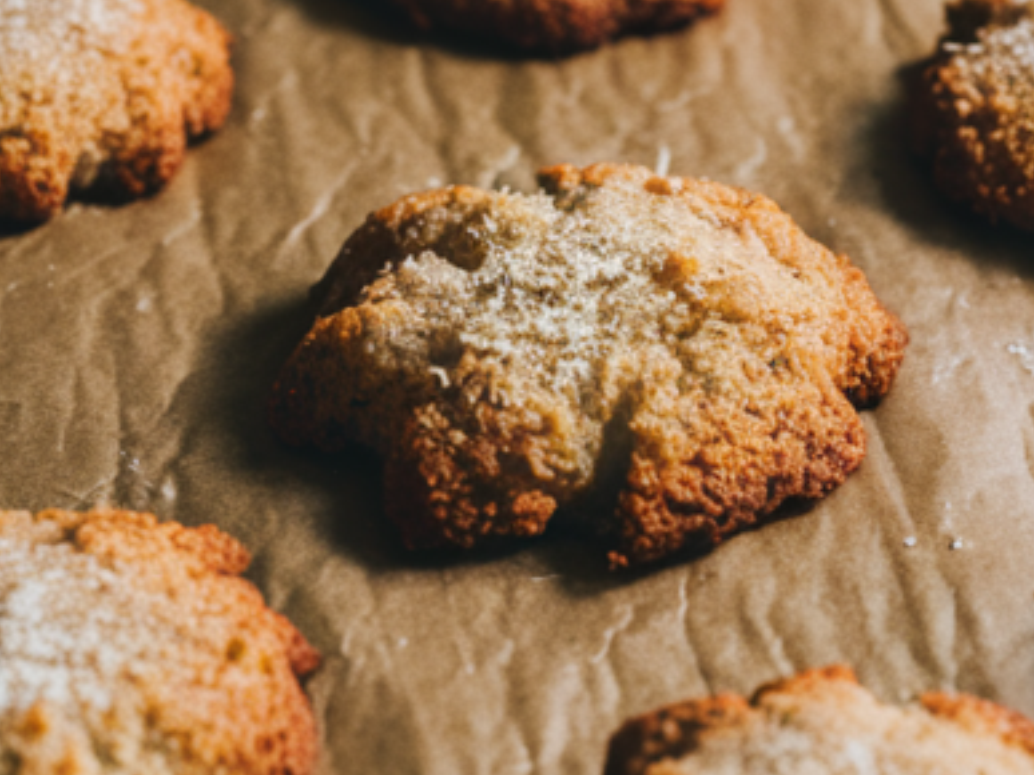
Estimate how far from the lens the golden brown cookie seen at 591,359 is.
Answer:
42.7 cm.
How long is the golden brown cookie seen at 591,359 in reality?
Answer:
8.0 cm.
